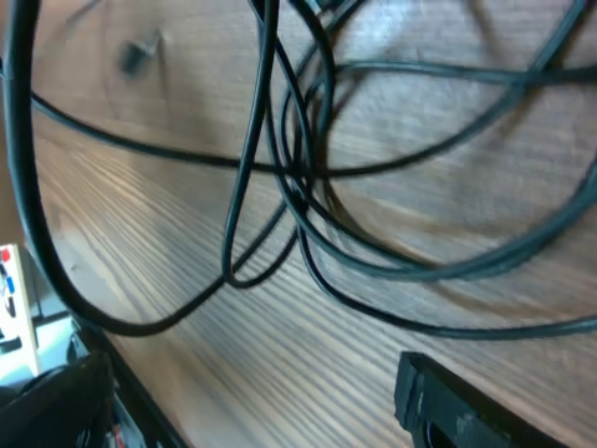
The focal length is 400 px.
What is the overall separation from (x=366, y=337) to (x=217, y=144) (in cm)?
12.5

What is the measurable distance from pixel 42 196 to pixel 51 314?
5.858 ft

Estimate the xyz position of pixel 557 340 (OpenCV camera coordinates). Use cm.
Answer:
(7.2, 3.3, 12.0)

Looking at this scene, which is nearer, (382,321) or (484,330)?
(484,330)

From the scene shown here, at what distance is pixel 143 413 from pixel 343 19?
1.233ft

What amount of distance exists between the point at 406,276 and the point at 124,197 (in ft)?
0.86

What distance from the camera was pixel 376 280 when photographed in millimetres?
161

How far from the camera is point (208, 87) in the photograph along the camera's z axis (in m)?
0.21

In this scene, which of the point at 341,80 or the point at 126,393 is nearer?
the point at 341,80

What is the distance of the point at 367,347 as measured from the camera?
17.1 centimetres

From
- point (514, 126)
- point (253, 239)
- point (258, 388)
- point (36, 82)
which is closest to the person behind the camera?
point (514, 126)

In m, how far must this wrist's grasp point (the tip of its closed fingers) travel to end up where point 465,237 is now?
0.08

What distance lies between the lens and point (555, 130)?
0.11 metres

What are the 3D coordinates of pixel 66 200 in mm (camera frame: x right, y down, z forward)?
(-284, -28, 468)

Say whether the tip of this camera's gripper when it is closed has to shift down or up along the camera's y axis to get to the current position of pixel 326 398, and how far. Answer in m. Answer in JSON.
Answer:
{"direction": "down", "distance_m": 0.050}

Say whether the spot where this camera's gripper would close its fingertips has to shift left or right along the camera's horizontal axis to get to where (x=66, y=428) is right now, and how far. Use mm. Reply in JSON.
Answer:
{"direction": "left", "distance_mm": 33}

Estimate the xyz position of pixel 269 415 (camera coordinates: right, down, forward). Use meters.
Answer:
(-0.018, 0.112, 0.236)

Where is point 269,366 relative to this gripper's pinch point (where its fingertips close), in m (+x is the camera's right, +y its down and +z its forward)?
(-0.008, 0.045, 0.131)

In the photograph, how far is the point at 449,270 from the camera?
0.14 m

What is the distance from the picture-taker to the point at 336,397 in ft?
0.63

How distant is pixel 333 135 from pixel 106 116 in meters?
0.24

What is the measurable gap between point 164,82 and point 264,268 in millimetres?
133

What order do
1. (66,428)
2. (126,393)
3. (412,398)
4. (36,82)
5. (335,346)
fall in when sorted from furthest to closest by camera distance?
(36,82) → (126,393) → (335,346) → (412,398) → (66,428)

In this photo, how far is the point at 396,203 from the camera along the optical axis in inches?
5.79

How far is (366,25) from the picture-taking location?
140mm

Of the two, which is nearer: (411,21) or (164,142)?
(411,21)

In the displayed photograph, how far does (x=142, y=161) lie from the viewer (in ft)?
0.95
